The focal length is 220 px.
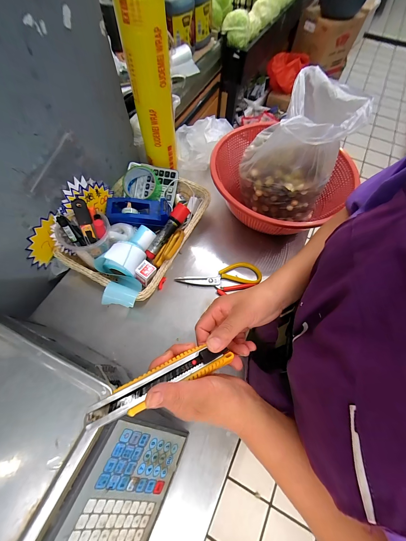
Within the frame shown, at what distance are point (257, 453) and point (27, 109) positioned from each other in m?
0.550

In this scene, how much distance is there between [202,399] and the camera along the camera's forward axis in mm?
215

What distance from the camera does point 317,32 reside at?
154.2 centimetres

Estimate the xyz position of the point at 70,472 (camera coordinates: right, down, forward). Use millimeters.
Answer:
(-152, 231, 253)

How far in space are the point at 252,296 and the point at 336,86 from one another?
0.434m

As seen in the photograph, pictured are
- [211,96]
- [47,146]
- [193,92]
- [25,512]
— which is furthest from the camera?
[211,96]

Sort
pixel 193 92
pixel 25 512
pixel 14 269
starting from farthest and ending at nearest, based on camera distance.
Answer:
pixel 193 92, pixel 14 269, pixel 25 512

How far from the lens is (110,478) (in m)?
0.287

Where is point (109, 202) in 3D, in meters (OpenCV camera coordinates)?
(-0.227, -0.165, 0.538)

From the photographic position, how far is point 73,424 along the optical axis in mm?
265

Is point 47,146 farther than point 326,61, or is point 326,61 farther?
point 326,61

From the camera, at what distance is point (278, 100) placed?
5.506 ft

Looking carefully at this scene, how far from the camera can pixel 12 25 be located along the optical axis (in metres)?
0.278

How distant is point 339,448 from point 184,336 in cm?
36.0

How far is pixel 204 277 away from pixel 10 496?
43.7 centimetres

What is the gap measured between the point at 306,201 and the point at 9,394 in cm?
62.0

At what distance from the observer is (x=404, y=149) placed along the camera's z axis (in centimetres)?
195.9

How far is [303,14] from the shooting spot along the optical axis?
1.689 meters

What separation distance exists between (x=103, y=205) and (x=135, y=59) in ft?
0.964

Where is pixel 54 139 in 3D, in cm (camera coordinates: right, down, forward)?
(-26.5, -23.4, 39.4)

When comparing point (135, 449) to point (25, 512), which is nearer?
point (25, 512)

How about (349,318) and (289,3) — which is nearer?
(349,318)

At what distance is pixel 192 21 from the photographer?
0.944 meters
